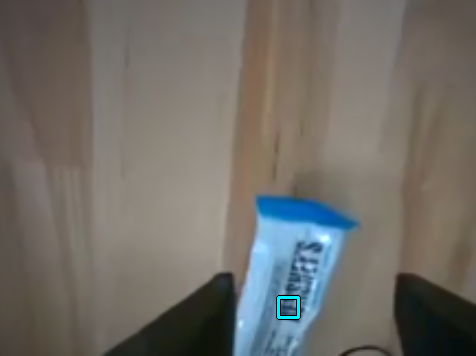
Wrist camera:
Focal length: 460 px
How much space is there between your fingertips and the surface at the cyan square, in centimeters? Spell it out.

five centimetres

